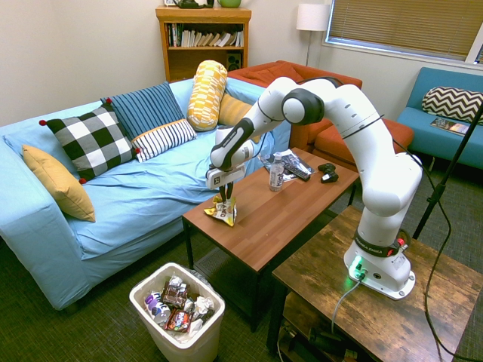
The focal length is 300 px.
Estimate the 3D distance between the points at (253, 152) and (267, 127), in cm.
20.0
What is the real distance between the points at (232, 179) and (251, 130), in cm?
37.6
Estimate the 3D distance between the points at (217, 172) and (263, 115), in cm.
37.3
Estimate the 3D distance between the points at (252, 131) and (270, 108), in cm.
9.9
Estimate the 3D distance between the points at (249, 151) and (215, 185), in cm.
22.3
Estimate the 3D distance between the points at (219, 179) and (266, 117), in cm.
40.1
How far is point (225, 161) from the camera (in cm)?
108.4
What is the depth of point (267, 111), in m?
0.95
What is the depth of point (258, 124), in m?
0.98
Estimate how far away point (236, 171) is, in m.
1.32
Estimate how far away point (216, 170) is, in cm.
125.0
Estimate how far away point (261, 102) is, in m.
0.96
